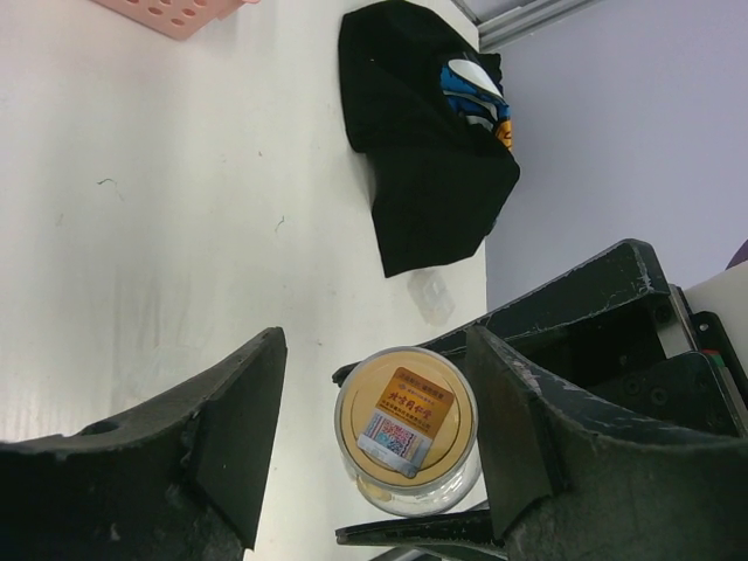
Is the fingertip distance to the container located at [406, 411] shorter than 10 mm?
No.

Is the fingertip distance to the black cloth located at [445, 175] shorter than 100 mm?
No.

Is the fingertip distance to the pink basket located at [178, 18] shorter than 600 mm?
Yes.

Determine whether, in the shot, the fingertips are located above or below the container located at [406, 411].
Above.

